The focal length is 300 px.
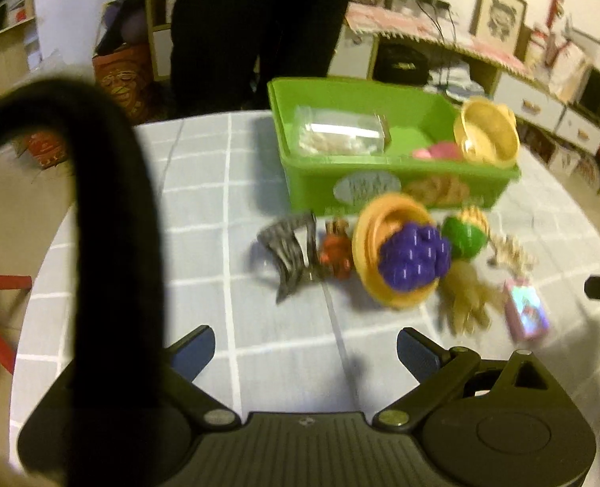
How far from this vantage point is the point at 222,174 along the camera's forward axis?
295 mm

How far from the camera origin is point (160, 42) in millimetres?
752

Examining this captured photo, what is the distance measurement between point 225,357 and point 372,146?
226 millimetres

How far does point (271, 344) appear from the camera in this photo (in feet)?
0.595

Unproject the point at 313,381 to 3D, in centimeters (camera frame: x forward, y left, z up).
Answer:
(16.6, -0.8, -8.4)

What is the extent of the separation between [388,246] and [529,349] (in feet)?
0.509

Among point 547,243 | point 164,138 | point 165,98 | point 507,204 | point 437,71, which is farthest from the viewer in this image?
point 165,98

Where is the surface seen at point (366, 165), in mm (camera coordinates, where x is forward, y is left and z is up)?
(211, -49, 59)

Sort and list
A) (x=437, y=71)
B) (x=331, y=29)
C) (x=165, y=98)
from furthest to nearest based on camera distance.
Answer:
(x=165, y=98)
(x=437, y=71)
(x=331, y=29)

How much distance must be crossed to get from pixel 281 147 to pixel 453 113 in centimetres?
27.4

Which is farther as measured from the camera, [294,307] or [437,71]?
[437,71]

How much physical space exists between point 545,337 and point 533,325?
0.107 feet

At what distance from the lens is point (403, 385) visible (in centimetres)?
16.4

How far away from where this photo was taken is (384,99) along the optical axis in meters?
0.366

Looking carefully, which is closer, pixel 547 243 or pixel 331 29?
pixel 547 243

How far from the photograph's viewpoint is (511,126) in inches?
9.47

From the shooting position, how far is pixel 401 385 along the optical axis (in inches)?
6.49

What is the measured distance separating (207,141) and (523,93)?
4.248 feet

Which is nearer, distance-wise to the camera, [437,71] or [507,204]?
[507,204]

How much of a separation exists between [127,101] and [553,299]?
1.328 m

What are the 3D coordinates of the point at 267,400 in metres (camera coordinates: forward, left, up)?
(0.157, 0.020, -0.092)

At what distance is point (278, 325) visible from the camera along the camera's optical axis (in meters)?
0.190

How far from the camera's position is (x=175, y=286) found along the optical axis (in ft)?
0.669
